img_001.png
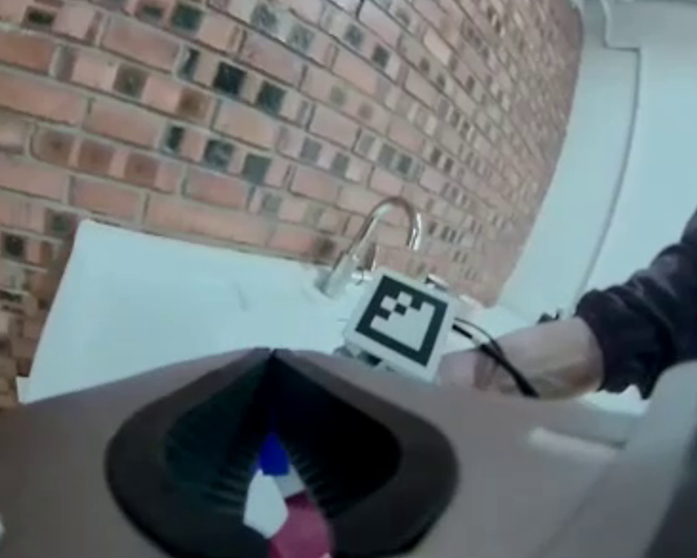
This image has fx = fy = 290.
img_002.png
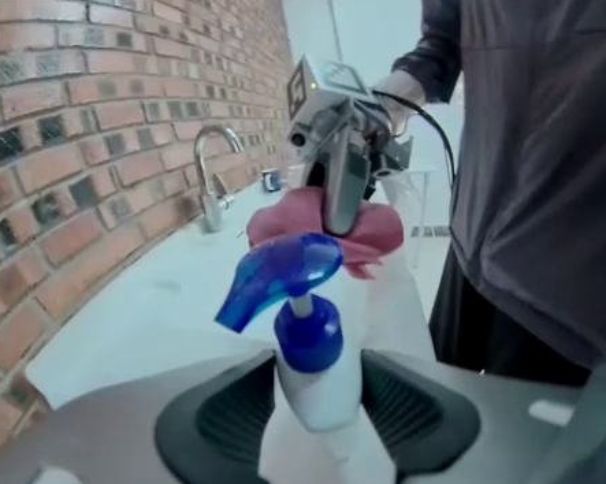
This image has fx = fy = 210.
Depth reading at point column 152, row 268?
~37.2 cm
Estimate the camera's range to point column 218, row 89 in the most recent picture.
~59.3 cm
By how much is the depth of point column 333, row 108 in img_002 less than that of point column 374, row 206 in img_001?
49.4 cm
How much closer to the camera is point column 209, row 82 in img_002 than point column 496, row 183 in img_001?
47.4 cm
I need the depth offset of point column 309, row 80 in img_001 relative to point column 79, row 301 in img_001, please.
~17.9 cm
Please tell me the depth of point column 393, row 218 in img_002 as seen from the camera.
~18.2 cm
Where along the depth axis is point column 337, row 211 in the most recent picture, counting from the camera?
~16.8 cm
